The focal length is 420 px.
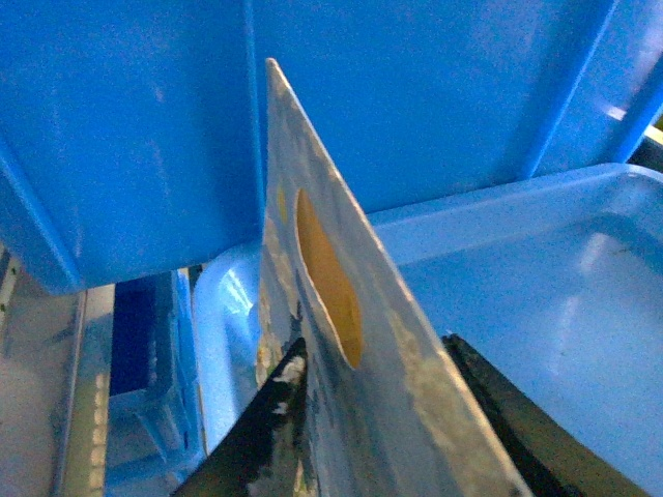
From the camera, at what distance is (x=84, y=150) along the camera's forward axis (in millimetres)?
168

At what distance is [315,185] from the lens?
9.0 cm

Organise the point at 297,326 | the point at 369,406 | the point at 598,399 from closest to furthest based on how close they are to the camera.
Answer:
the point at 369,406, the point at 297,326, the point at 598,399

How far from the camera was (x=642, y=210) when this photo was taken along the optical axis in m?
0.299

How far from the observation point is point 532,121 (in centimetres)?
25.5

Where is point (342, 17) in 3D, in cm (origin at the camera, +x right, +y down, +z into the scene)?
(0.1, -9.8, 16.8)

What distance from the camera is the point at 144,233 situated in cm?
20.6

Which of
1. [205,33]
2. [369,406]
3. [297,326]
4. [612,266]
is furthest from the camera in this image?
[612,266]

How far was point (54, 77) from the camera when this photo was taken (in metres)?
0.147

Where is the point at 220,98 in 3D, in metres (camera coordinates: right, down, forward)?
(-0.050, -0.066, 0.172)

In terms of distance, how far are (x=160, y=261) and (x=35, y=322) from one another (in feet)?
0.240

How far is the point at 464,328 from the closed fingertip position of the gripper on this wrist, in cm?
14.9

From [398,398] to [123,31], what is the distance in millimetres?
153

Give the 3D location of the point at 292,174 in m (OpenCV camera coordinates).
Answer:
(-0.012, -0.021, 0.106)

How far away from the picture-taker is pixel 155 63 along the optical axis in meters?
0.155

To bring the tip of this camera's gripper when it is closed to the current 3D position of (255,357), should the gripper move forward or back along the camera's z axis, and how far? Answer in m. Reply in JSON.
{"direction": "forward", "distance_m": 0.112}

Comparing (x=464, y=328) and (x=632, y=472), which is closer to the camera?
(x=632, y=472)

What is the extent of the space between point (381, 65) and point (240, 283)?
0.130 metres

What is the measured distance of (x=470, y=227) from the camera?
0.889 feet

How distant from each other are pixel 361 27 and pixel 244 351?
0.518ft

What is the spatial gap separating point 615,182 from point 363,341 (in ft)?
0.982

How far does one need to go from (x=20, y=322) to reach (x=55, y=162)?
0.105 meters

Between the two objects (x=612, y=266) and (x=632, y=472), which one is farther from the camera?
(x=612, y=266)

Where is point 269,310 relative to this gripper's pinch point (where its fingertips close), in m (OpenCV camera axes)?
(-0.036, -0.003, 0.060)

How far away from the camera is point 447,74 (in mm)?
209

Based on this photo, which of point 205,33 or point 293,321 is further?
point 205,33

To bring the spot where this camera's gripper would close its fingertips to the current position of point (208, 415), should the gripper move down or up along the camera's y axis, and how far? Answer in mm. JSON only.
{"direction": "down", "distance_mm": 40}
